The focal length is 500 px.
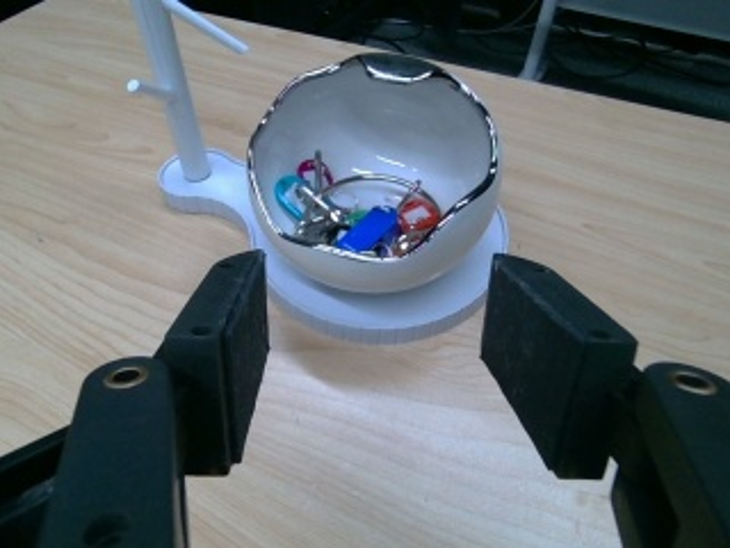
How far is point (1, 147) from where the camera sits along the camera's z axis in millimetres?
410

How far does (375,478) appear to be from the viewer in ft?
0.788

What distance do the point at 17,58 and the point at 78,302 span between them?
1.228ft

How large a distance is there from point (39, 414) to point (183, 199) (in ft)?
0.539

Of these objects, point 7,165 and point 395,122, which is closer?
point 395,122

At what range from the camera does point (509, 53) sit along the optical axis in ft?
5.758

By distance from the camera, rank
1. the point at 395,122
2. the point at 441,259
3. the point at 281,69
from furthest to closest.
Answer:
the point at 281,69, the point at 395,122, the point at 441,259

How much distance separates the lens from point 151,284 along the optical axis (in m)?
0.314

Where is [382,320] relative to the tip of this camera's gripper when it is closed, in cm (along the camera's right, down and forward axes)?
(0.7, 2.0, 16.8)

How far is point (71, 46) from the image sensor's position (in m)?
0.520

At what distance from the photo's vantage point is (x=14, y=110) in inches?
17.52

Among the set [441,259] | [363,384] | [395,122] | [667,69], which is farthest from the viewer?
[667,69]

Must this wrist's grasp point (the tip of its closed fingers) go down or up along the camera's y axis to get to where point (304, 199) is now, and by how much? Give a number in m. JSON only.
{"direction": "up", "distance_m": 0.052}

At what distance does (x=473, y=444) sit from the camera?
0.826 feet

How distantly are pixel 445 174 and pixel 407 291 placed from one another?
0.254 ft

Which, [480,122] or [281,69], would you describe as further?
[281,69]

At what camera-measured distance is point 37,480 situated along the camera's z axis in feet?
0.202

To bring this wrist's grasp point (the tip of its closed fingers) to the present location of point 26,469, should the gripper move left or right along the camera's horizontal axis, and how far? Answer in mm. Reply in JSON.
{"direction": "left", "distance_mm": 46}

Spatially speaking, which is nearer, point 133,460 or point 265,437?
point 133,460

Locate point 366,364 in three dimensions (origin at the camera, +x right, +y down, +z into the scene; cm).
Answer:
(0.0, 5.0, 27.9)

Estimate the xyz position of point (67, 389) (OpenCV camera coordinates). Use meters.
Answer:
(-0.167, 0.065, 0.267)

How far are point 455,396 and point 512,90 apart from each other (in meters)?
0.313

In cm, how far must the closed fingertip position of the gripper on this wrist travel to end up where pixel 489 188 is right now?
14.3

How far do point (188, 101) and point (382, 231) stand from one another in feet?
0.519

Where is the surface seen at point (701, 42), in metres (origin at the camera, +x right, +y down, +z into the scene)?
(1.090, -0.753, 1.664)

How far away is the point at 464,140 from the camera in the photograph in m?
0.284

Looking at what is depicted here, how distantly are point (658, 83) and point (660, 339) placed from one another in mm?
1663
